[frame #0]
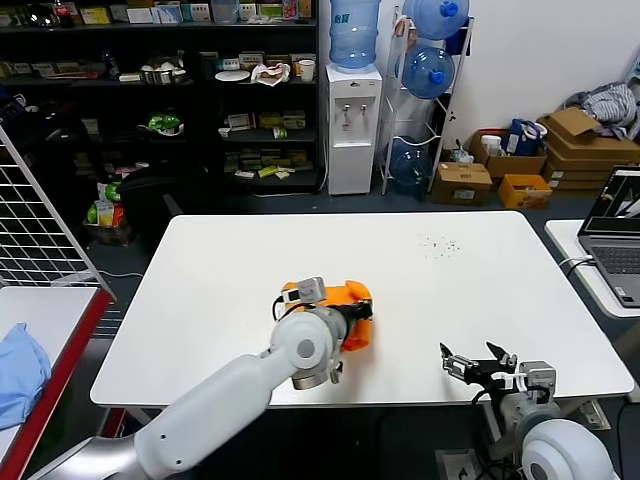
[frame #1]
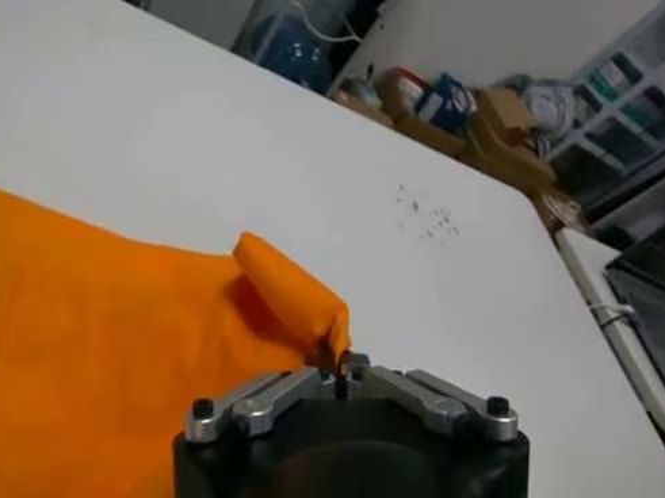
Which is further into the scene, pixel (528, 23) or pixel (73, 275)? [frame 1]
pixel (528, 23)
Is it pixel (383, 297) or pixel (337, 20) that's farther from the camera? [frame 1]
pixel (337, 20)
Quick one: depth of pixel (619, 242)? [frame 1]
about 8.2 ft
